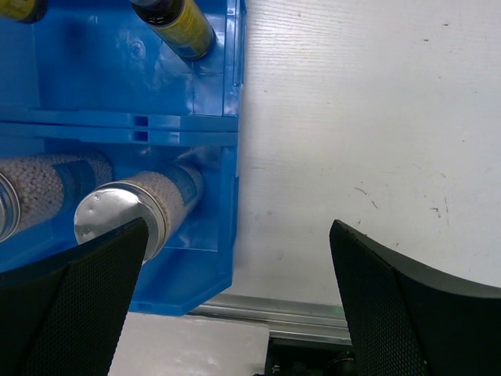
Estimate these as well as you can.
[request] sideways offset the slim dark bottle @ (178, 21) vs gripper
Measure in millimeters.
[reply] left by 46
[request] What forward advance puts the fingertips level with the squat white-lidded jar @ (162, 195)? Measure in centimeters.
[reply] 5.3
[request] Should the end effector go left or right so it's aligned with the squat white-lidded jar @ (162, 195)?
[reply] left
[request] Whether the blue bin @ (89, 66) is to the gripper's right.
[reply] no
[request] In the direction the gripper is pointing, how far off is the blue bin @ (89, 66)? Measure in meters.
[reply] 0.223
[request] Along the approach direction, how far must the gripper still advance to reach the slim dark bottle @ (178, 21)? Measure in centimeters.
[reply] 15.0
